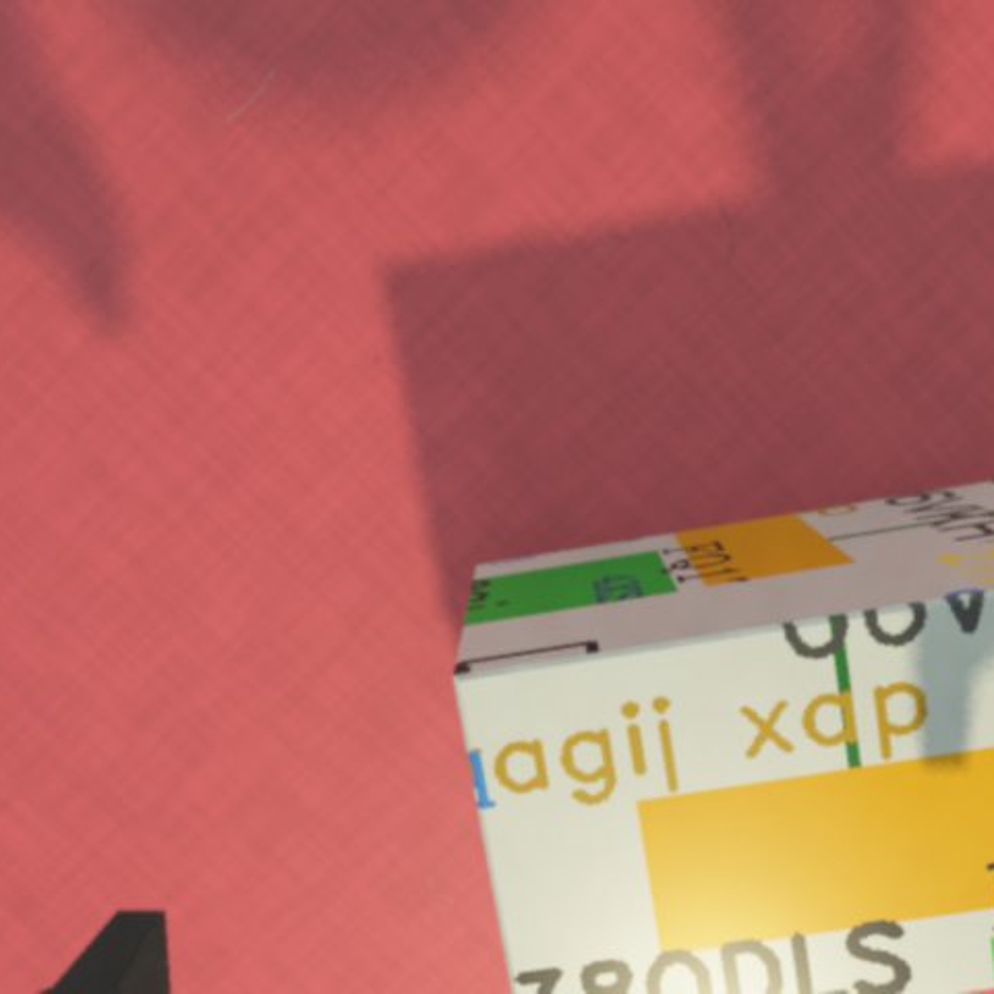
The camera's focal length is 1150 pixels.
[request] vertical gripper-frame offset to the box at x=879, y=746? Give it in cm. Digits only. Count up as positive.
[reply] 1.8
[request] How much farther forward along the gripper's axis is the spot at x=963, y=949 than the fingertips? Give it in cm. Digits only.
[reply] 2.9
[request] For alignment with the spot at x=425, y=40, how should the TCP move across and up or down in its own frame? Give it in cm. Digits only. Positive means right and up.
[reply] -2.8, 13.2
